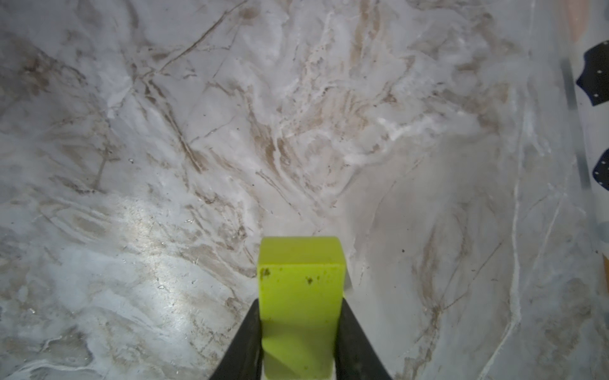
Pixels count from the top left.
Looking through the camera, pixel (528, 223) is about 227mm away.
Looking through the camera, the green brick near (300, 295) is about 76mm away.
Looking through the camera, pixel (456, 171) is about 213mm away.
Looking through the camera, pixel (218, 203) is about 186mm away.
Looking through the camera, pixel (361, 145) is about 199mm away.
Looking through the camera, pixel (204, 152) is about 182mm away.
